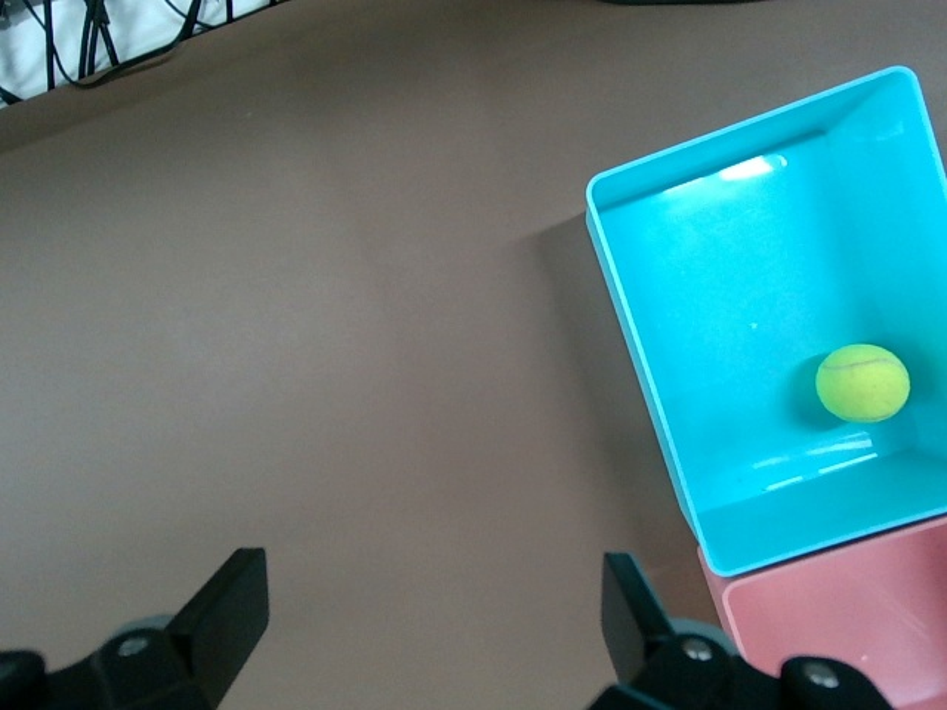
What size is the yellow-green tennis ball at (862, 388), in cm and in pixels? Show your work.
Actual span ≈ 6.6 cm
Opposite edges: (862, 343), (862, 423)
Span in the image = 423 − 343 = 80 px
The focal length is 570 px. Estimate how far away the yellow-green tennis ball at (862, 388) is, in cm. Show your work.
Distance from the camera = focal length × actual span / span in the image = 570 × 6.6 / 80 = 47.0 cm
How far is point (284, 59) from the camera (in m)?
0.515
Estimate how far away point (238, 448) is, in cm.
55.2
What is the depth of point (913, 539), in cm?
51.5
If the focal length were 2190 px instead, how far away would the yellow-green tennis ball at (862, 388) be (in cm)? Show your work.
Distance from the camera = focal length × actual span / span in the image = 2190 × 6.6 / 80 = 180.7 cm
